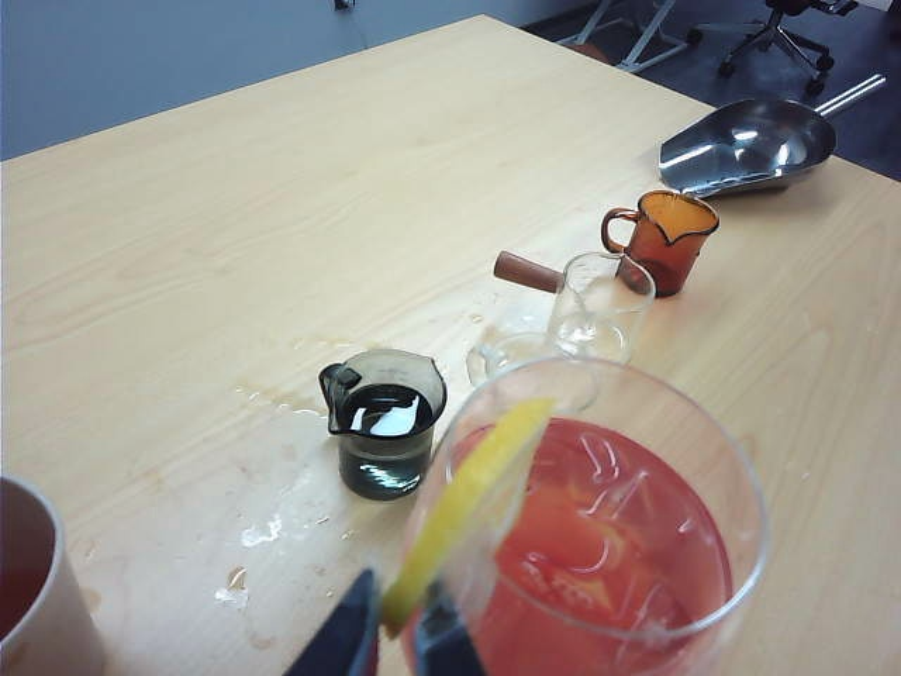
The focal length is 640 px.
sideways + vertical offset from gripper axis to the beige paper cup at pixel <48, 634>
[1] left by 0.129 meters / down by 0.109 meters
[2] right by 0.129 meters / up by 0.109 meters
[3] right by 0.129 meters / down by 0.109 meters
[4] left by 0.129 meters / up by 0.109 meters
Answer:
1
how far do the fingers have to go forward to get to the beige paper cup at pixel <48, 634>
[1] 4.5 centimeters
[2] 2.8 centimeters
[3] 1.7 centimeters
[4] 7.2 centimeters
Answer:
4
